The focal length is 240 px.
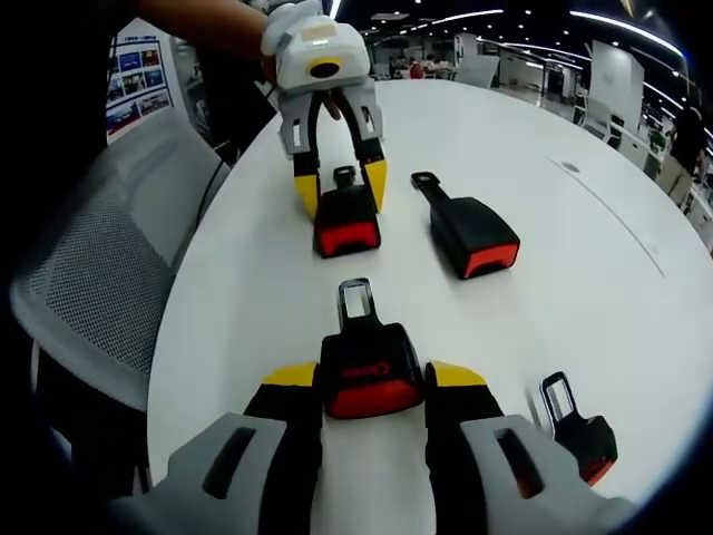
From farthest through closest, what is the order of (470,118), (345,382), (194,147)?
(470,118), (194,147), (345,382)

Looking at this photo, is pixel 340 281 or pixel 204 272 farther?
pixel 204 272

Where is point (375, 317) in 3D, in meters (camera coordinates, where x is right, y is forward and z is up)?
(0.008, 0.138, -0.032)

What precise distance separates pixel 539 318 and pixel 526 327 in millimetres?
15

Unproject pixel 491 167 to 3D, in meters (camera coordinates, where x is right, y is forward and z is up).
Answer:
(0.178, 0.271, 0.132)

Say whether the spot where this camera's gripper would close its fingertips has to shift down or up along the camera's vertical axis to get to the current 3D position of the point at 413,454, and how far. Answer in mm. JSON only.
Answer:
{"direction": "down", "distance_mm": 36}

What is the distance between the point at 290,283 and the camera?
17.6cm

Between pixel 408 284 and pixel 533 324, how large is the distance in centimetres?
9.5

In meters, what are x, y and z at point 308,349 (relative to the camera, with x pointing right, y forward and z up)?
(-0.034, 0.138, -0.054)

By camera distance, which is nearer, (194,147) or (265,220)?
(265,220)

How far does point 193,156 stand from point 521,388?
1.661 feet

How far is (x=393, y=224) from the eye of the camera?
0.681 feet

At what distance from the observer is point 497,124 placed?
42.2 cm

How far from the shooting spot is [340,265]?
18.2 centimetres

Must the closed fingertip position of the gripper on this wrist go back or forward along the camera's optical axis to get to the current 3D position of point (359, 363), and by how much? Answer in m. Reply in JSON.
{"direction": "back", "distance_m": 0.020}

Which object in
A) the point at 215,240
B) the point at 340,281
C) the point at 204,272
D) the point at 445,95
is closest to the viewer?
the point at 340,281

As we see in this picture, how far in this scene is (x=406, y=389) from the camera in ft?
0.313

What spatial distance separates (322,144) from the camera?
1.281 feet

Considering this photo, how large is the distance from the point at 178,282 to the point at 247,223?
10.5cm

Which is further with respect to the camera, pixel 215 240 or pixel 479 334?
pixel 215 240

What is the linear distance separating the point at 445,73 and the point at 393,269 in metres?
5.156

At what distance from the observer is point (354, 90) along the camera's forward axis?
167mm

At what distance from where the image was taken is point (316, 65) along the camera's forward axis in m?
0.128

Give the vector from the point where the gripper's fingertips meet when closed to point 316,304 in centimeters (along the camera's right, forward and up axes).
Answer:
(-3.6, 3.5, 3.3)

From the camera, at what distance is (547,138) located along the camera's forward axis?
36.8 centimetres

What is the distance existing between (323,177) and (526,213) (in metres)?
0.247

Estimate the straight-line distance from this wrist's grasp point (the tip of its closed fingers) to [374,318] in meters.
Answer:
0.032
